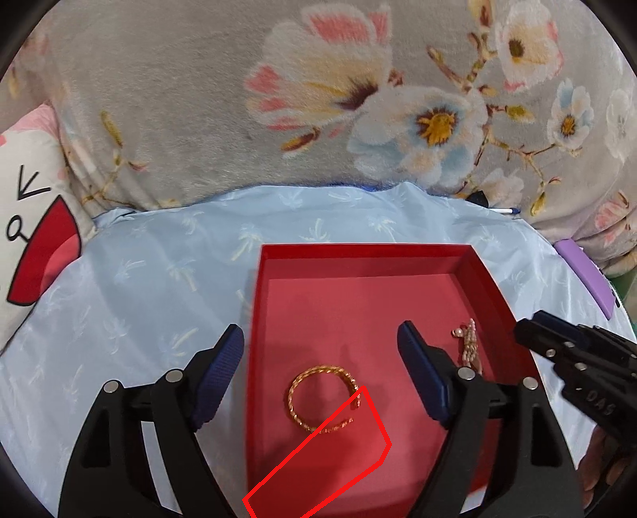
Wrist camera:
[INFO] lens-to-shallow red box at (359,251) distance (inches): 9.8
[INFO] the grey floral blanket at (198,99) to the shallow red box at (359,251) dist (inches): 10.8
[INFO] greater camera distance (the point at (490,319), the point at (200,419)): point at (490,319)
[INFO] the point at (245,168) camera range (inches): 13.1
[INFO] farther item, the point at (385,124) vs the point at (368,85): point at (385,124)
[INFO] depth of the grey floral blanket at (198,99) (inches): 9.2
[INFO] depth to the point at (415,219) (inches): 12.5
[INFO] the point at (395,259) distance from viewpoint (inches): 10.2
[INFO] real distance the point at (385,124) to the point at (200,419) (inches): 13.9
